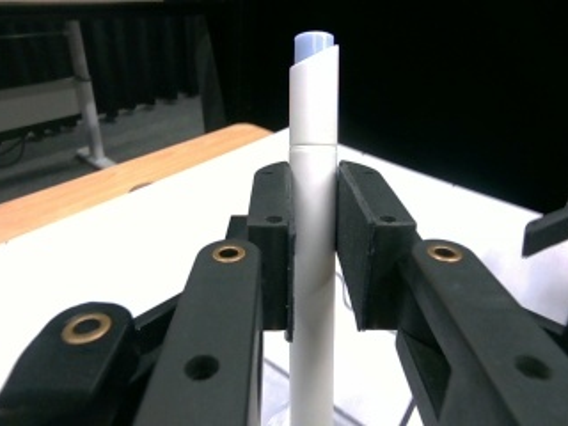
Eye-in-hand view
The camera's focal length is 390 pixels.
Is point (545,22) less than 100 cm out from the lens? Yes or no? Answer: yes
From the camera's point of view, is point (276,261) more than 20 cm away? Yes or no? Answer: no
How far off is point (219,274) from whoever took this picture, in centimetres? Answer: It's roughly 6.8 cm from the lens.
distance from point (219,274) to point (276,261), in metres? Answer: Looks like 0.017 m.
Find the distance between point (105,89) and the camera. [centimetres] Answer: Roughly 221.1 cm.
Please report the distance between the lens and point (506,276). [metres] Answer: 0.343 m.
